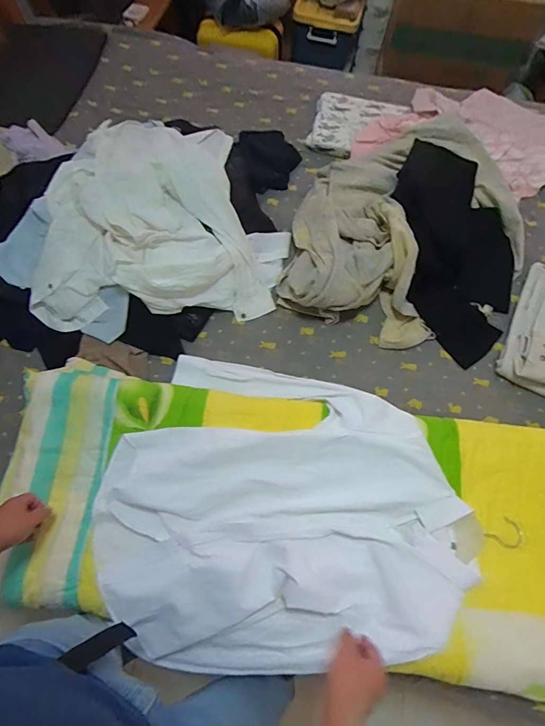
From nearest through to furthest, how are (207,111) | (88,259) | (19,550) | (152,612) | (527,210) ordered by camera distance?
(152,612) → (19,550) → (88,259) → (527,210) → (207,111)

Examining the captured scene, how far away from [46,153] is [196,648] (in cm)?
142.8

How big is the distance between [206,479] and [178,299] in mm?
489

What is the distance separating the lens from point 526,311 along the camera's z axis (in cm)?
106.9

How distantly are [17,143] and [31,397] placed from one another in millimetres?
980

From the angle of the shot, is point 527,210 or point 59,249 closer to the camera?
point 59,249

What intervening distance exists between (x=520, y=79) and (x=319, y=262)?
2104mm

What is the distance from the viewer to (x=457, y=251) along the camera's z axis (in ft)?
3.788

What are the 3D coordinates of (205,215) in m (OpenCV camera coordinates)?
(-0.184, -0.404, 1.069)

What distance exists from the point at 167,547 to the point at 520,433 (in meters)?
0.799

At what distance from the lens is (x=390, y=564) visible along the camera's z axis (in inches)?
29.03

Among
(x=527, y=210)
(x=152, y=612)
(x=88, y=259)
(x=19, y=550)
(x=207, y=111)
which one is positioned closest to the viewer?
(x=152, y=612)

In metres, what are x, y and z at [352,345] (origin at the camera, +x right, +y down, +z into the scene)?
(0.216, -0.048, 1.051)

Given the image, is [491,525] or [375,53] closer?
[491,525]

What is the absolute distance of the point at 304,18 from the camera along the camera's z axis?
5.997 feet

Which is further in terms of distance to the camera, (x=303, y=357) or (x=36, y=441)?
(x=303, y=357)

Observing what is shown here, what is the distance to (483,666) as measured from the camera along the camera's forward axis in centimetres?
70.0

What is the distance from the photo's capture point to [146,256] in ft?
3.308

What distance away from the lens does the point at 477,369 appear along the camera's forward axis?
1033 mm

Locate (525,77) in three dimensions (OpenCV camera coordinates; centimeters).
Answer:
(136.6, -154.3, 210.7)

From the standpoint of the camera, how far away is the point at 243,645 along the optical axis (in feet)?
2.329

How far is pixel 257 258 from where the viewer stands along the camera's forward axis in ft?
3.686

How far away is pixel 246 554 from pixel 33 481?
47.6cm
